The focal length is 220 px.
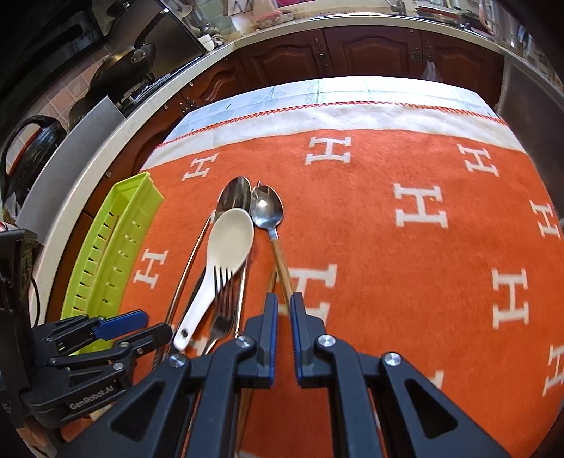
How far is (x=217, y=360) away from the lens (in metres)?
0.067

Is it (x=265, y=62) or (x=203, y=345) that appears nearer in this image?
(x=203, y=345)

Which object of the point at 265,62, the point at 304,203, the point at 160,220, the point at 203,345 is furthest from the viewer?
the point at 265,62

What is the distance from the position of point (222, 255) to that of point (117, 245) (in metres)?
0.147

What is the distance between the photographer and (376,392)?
62 millimetres

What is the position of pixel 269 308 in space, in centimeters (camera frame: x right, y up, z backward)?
(-0.7, -3.3, -10.4)

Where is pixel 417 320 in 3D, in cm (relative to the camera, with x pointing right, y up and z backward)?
(8.8, -5.1, -11.5)

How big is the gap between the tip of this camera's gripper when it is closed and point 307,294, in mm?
24

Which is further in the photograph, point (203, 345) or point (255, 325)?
point (203, 345)

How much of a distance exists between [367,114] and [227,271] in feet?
0.805

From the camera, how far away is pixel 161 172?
309 mm

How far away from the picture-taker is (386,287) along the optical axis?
13.2cm

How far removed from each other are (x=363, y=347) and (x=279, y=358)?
2.21 inches

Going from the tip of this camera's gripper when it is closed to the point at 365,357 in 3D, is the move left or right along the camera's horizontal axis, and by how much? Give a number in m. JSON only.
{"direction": "right", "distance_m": 0.032}

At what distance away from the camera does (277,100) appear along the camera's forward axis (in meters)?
0.313

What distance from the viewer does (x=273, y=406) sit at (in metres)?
0.116

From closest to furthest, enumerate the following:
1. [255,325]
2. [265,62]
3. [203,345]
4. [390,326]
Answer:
[255,325], [390,326], [203,345], [265,62]

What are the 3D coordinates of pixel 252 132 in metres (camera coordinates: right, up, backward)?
(-0.042, 0.154, -0.271)

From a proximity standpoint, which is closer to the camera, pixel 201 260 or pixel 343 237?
pixel 343 237

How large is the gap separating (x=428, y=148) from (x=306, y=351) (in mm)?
225

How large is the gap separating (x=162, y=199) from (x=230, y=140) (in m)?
0.128

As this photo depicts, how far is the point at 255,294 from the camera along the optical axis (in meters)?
0.160

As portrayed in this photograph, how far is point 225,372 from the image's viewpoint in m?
0.062

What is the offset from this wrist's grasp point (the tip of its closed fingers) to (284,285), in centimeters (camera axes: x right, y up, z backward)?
(0.0, 0.7, -1.7)

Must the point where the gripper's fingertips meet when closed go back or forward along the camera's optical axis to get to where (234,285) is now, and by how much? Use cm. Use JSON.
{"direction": "forward", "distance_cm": 3.4}

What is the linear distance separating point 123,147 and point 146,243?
28.3 cm

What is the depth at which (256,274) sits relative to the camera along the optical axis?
0.167m
